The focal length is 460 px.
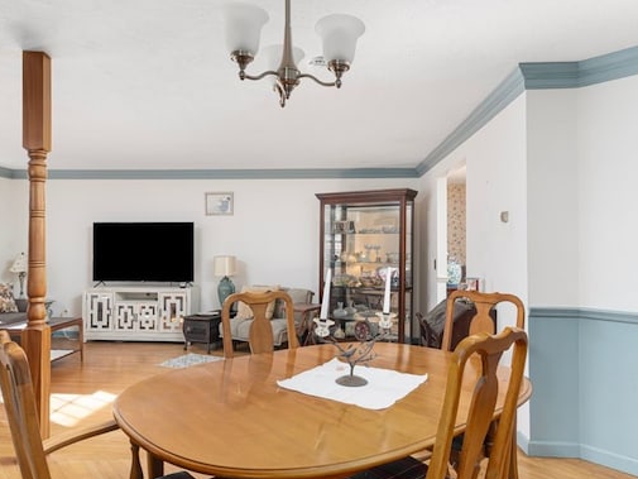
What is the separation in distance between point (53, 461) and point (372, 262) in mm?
3759

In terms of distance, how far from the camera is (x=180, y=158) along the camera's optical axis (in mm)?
5378

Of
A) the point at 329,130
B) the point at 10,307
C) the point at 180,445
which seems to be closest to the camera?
the point at 180,445

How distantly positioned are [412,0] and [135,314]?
16.8ft

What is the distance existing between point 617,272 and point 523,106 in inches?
41.7

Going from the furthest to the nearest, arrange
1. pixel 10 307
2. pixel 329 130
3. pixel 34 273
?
1. pixel 10 307
2. pixel 329 130
3. pixel 34 273

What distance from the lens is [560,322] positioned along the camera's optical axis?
267 centimetres

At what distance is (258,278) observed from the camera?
19.9 ft

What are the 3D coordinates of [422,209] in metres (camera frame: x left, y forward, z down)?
(-1.30, 5.81, -0.39)

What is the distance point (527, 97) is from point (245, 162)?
3.68 metres

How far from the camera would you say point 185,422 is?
53.1 inches

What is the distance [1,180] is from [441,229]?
5.71 m

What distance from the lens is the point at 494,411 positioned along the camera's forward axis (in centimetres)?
133

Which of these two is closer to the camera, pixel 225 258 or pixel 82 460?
pixel 82 460

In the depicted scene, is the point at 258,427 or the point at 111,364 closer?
the point at 258,427

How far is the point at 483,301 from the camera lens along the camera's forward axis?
2288 mm

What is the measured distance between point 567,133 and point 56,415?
3.96 meters

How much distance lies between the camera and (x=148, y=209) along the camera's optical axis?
6.13 meters

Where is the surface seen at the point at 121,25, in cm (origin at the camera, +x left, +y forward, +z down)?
(92, 208, -100)

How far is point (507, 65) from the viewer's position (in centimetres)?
260

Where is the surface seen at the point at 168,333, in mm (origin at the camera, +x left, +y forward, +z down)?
(1907, 5768, 1182)

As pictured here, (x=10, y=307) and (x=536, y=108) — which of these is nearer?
(x=536, y=108)

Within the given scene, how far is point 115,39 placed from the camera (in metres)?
2.22
